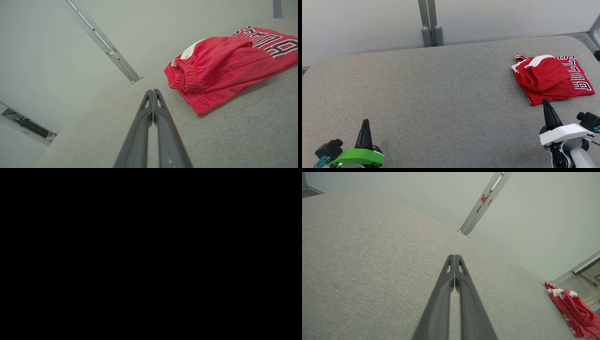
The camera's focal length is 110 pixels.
Q1. what depth is the garment at (221,67) at
A1. 7.4 in

Q2. How far does the camera sit from the spot at pixel (56,146)?
A2. 18.9 in

Q3. Find the real distance, not the image one, between the garment at (221,67) and the spot at pixel (278,93).
A3. 3.4 in

Q4. What's the range from the camera to the spot at pixel (93,97)?
A4. 36.3 in

Q5. In three-dimensional space, how far apart are the spot at pixel (77,150) and the spot at pixel (56,146)?
A5. 9.0 in

